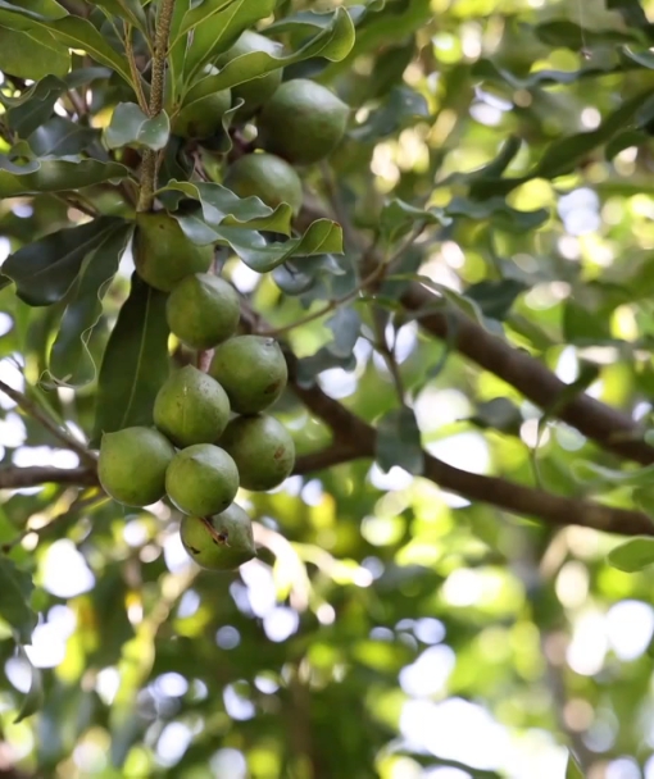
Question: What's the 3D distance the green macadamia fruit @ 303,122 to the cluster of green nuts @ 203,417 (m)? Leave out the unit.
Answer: 0.145

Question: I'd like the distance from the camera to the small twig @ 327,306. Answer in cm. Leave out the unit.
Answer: 69.4

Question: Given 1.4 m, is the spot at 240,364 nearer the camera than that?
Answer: yes

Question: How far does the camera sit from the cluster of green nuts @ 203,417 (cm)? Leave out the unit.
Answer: 55.5

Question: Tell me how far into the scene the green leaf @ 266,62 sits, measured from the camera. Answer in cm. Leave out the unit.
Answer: 56.7

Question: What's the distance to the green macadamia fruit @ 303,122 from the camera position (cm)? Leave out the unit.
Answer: 63.7

